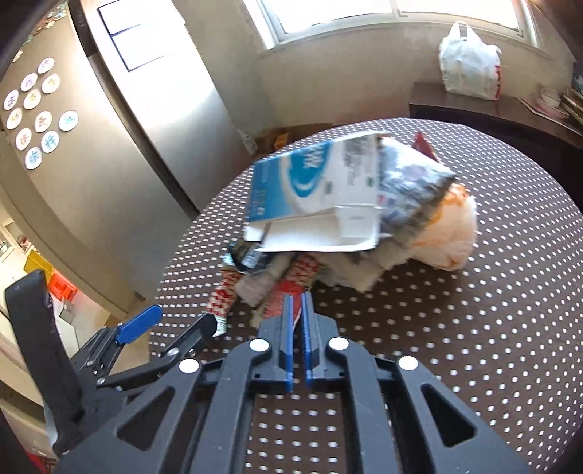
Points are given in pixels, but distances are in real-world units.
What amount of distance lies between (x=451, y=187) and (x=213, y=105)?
1112 mm

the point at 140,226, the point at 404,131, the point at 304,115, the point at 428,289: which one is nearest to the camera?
the point at 428,289

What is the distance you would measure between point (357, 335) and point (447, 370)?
0.072m

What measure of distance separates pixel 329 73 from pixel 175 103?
782 mm

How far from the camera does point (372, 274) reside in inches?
5.59

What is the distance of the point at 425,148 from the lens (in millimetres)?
174

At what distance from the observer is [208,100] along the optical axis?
33.86 inches

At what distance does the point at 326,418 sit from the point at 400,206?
0.473ft

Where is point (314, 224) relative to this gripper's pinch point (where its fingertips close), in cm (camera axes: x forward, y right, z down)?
(2.2, 1.3, -4.9)

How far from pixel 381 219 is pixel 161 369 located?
0.154m

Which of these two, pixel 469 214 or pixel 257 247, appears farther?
pixel 257 247

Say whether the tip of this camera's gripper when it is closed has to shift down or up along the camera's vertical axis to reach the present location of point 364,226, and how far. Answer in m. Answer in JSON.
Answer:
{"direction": "up", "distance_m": 0.046}

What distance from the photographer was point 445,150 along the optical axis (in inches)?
9.57

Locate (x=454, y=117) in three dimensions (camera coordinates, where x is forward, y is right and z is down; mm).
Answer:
(478, 502, -393)

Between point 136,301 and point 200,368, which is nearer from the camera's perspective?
point 200,368

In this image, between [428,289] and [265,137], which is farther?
[265,137]

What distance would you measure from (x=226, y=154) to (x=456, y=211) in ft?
3.629

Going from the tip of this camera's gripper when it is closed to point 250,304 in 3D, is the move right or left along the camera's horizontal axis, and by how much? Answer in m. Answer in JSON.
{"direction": "left", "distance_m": 0.038}

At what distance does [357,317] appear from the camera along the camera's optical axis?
0.504ft

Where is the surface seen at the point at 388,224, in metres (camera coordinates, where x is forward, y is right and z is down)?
(0.125, 0.057, -0.011)

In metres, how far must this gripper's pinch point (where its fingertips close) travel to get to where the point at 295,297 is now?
0.043

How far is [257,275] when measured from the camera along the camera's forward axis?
0.183 meters

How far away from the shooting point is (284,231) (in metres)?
0.169

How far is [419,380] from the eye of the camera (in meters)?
0.052

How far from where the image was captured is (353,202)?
13.5cm

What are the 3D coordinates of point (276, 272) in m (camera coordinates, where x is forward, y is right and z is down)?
(0.181, -0.014, 0.023)

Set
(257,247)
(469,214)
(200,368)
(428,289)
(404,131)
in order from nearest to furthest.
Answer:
(200,368) → (469,214) → (428,289) → (257,247) → (404,131)
